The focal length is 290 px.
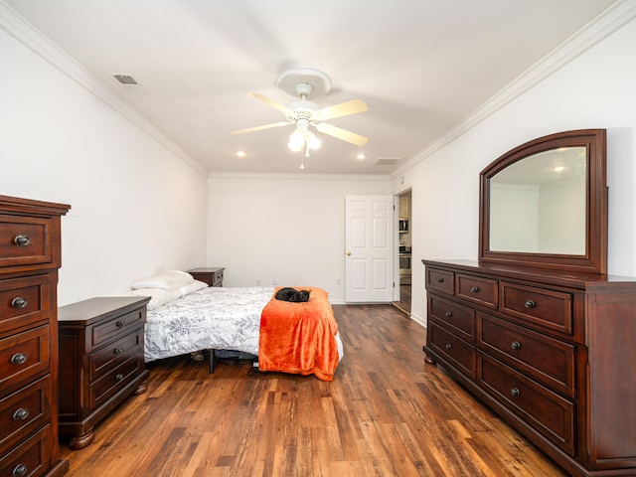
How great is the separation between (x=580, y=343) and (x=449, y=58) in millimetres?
1992

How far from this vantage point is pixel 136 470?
156cm

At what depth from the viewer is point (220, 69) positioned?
228 centimetres

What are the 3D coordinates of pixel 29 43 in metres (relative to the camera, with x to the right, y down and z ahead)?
(-1.87, -1.26, 1.88)

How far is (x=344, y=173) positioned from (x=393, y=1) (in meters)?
4.14

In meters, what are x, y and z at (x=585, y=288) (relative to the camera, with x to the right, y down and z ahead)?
(1.29, 0.24, 1.40)

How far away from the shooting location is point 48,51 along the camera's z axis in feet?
6.58

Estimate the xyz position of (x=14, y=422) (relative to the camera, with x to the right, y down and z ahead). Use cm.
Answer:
(-131, 80, 126)

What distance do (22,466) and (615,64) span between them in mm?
3751

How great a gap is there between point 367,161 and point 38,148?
4083 millimetres

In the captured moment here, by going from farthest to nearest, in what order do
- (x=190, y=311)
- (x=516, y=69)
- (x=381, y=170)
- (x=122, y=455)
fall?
(x=381, y=170)
(x=190, y=311)
(x=516, y=69)
(x=122, y=455)

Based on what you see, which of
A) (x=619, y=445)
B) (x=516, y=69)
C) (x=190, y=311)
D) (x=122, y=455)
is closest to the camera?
(x=619, y=445)

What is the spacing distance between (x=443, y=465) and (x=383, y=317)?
317cm

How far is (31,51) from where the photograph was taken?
1.92 metres

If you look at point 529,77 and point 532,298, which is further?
point 529,77

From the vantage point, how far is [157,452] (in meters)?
1.70

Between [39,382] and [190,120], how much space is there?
2.80m

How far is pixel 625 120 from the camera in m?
1.71

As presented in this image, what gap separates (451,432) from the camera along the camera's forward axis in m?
1.89

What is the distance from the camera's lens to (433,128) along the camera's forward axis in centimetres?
349

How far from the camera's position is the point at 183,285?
3.49 m

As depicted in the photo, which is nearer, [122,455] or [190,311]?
[122,455]
